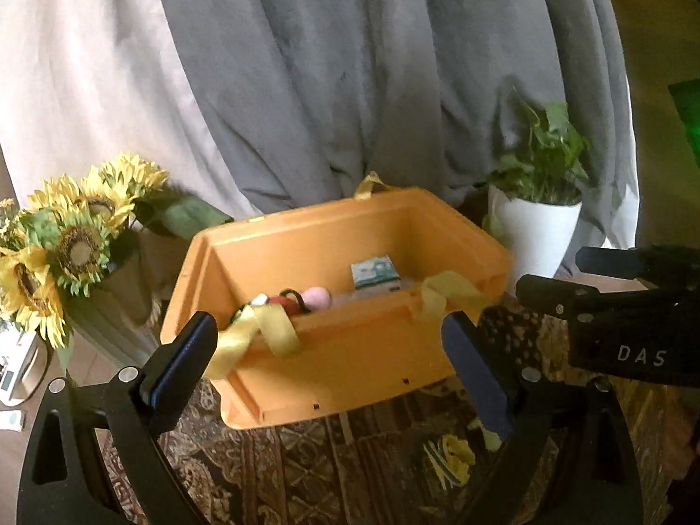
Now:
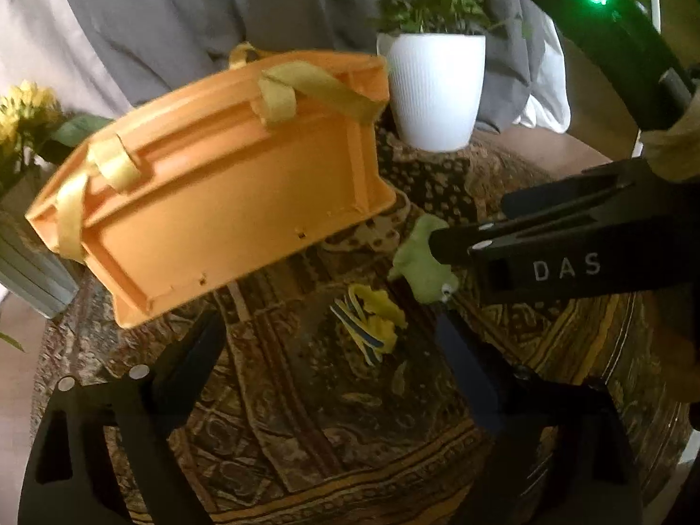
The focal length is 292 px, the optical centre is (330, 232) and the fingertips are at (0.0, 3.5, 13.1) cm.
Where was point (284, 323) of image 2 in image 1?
[383, 451]
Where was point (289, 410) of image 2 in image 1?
[379, 514]
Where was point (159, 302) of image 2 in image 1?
[272, 415]
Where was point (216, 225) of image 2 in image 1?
[338, 369]
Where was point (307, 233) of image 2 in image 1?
[410, 380]
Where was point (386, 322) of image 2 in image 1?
[462, 464]
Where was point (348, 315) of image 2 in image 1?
[436, 455]
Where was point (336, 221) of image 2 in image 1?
[435, 373]
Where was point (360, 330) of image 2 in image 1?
[443, 467]
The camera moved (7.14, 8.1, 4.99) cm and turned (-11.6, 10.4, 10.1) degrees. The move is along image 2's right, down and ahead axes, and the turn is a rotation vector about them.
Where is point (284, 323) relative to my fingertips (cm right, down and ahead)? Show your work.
In image 1: (383, 451)
Lens distortion: too large to triangulate
Depth ≈ 20.6 cm
Right of the camera ≈ -3.4 cm
Down from the camera ≈ 6.7 cm
Offset = (right, down, depth) - fingertips = (-3.4, 6.7, 20.6) - (0.0, 3.5, 13.1) = (-3.4, 3.2, 7.5) cm
Between the fingers? no
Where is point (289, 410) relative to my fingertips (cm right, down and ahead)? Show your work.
In image 1: (379, 514)
Lens distortion: too large to triangulate
Depth ≈ 15.7 cm
Right of the camera ≈ -2.6 cm
Down from the camera ≈ 11.1 cm
Offset = (right, down, depth) - fingertips = (-2.6, 11.1, 15.7) - (0.0, 3.5, 13.1) = (-2.6, 7.6, 2.6) cm
Between the fingers? no
